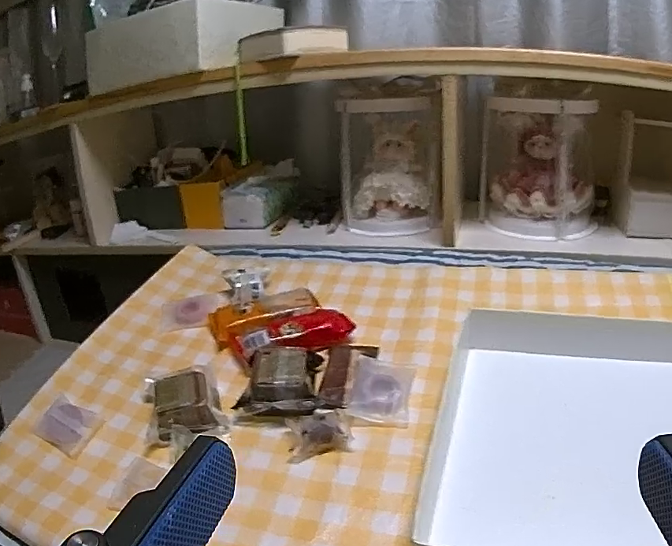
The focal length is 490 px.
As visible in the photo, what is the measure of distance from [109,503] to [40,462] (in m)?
0.102

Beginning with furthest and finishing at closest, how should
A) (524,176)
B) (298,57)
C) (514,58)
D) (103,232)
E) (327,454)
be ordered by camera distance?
(103,232) → (524,176) → (298,57) → (514,58) → (327,454)

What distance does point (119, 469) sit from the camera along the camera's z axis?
1.238 feet

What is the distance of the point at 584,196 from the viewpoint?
669 mm

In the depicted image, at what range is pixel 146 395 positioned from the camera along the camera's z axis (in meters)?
0.463

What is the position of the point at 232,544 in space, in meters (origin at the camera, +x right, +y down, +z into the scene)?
(-0.085, 0.195, 0.313)

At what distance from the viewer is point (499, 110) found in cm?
66.5

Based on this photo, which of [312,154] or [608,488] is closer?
[608,488]

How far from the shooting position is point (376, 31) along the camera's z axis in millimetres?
833

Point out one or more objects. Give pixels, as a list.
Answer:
- white box [438, 538]

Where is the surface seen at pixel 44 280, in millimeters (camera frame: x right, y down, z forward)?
(-700, 7, 1008)

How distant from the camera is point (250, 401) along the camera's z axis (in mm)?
425

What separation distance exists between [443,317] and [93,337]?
41.6 cm

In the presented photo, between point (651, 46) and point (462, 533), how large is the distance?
856mm

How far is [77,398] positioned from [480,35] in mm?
838

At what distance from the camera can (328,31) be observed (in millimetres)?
640

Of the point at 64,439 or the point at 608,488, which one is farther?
the point at 64,439

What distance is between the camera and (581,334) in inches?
17.05
